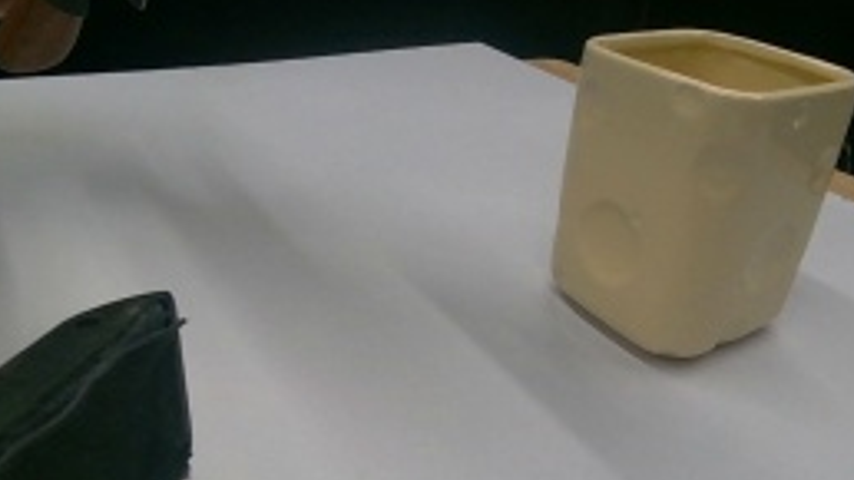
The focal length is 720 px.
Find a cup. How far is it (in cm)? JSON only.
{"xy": [710, 124], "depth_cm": 22.9}
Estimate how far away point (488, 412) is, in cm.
25.3
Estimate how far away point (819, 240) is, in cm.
39.2
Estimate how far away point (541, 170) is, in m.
0.448
